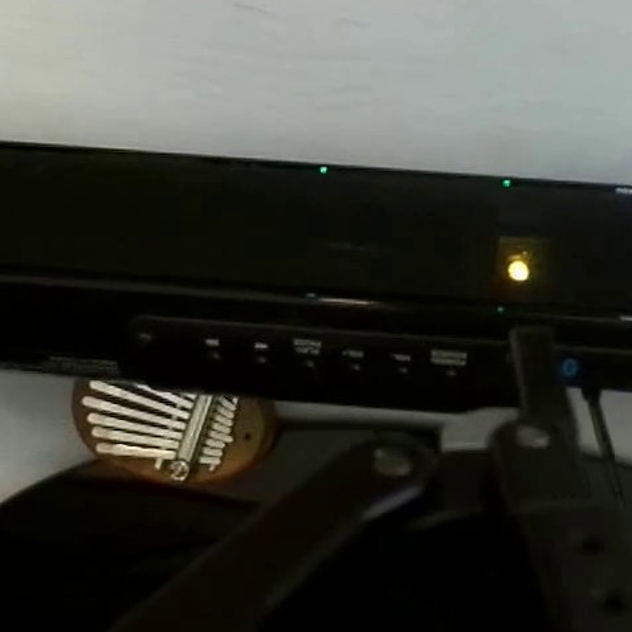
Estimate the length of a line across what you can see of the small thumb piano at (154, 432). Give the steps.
True size ≈ 6.8 cm
Edges: (72, 421), (268, 448)
Size in the image = √((268 − 72)² + (448 − 421)²) = 198 px
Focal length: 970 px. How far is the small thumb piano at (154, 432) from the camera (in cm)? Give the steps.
Depth = focal length × true size ÷ size in the image = 970 × 6.8 ÷ 198 = 33.3 cm
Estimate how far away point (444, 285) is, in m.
0.268
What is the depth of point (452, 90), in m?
0.336
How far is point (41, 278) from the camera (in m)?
0.268
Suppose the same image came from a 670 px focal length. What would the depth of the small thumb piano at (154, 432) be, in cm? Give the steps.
Depth = focal length × true size ÷ size in the image = 670 × 6.8 ÷ 198 = 23.0 cm
